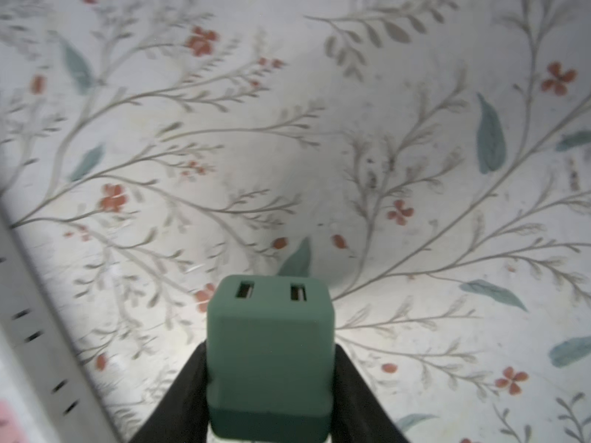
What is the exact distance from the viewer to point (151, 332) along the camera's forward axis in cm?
13.8

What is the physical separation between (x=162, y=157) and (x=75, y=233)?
0.07 metres

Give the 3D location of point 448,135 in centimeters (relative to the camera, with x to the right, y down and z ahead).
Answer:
(7.3, -3.9, 12.7)

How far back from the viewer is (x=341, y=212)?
13.1cm

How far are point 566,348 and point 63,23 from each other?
30.0cm

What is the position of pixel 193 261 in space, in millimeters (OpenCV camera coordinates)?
(-57, 21, 133)

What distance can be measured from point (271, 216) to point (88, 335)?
0.13 meters

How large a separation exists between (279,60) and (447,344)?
162mm

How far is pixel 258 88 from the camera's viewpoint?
122mm

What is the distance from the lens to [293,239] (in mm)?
132

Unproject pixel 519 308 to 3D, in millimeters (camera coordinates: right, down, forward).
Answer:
(112, 41, 139)

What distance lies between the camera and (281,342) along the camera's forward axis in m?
0.07

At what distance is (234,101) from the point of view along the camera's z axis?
0.401ft

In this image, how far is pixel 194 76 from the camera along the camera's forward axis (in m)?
0.12

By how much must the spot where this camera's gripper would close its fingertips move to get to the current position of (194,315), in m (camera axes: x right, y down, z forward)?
(-0.047, 0.001, 0.042)

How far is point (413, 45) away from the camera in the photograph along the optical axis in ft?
0.40

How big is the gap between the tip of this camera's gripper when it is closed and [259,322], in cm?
2.9

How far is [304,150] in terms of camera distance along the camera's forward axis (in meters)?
0.13

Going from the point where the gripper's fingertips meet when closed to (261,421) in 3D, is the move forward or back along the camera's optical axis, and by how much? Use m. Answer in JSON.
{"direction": "back", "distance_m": 0.018}

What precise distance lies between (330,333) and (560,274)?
0.13 m

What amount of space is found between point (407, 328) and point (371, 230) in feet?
0.17

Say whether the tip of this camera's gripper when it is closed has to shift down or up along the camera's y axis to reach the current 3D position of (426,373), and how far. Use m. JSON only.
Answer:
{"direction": "down", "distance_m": 0.028}
